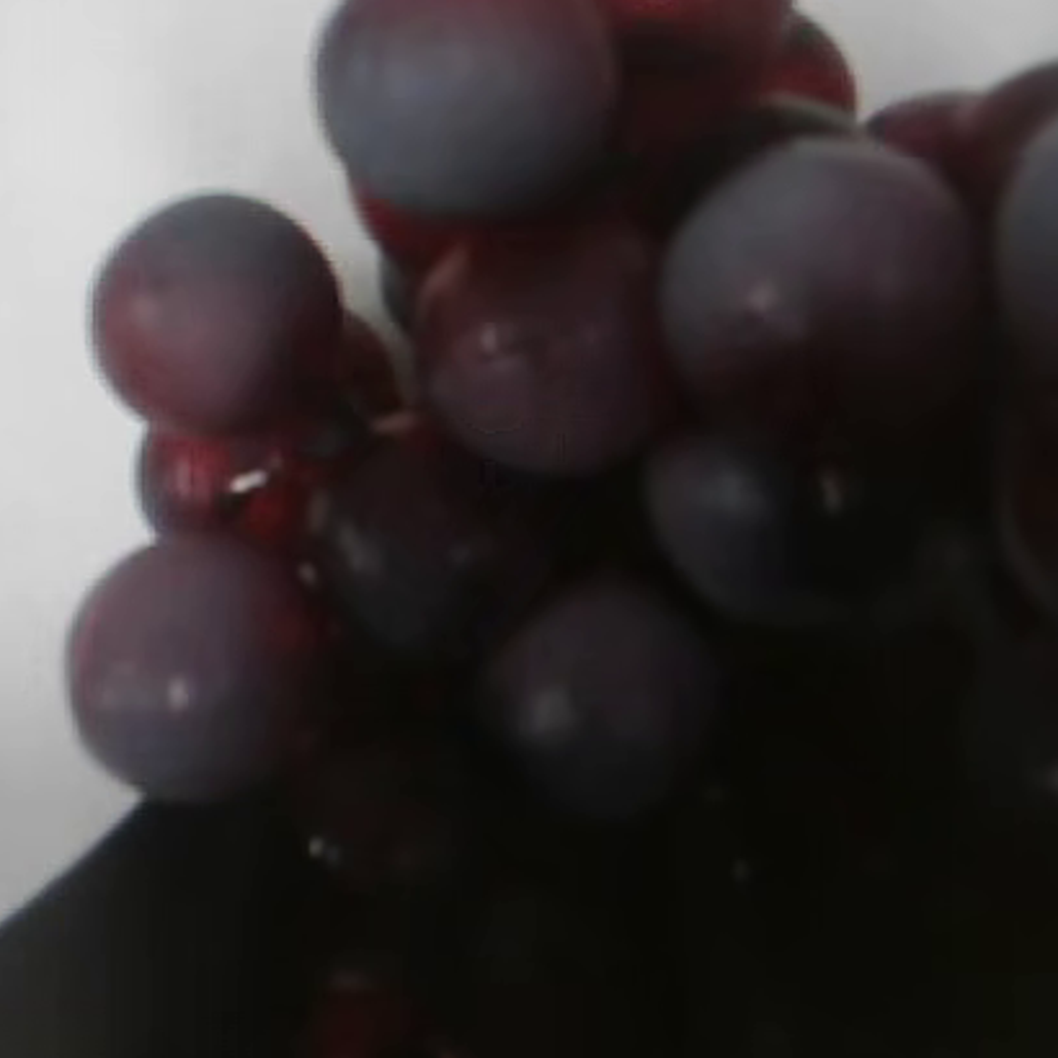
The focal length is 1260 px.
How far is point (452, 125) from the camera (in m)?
0.071
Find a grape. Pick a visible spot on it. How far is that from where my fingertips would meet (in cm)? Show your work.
Where the fingertips would meet: at (466, 753), depth ≈ 12.0 cm
Grape: at (468, 58), depth ≈ 7.1 cm
Forward = object depth − fingertip depth = 7.1 − 12.0 = -4.9 cm
Right of the fingertips ≈ -0.1 cm
Down from the fingertips ≈ -5.2 cm
Distance = √(forward² + right² + down²) = √((-4.9)² + (-0.1)² + (-5.2)²) = 7.1 cm
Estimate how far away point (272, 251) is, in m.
0.083
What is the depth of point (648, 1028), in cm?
8.4
